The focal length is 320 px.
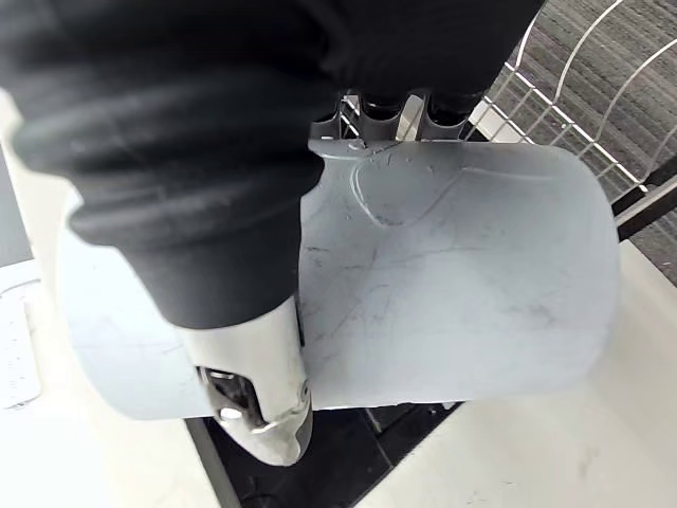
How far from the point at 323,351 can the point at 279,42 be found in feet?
0.216

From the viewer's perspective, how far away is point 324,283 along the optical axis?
7.9 centimetres

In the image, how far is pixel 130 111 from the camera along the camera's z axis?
4.0cm

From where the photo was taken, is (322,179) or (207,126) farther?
(322,179)

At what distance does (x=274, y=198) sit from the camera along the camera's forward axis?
0.158 ft

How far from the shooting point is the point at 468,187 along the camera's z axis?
0.084 m

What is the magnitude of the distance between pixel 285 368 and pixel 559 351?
7.6cm

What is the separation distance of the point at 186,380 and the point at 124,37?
0.075 meters

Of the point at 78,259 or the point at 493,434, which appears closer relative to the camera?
the point at 78,259

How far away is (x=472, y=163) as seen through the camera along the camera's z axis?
0.283 ft

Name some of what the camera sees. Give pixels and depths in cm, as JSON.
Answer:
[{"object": "pale grey cup", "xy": [455, 275], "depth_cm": 8.1}]

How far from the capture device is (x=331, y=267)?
3.12 inches

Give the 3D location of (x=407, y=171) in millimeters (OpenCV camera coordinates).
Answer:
(21, -25, 84)

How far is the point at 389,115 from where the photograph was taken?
117mm

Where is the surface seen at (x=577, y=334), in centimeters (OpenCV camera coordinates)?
(6.8, 1.9, 8.7)

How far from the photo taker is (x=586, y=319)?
8.6 centimetres

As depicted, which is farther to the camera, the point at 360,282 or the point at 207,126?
the point at 360,282

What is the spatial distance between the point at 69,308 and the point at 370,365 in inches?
3.00
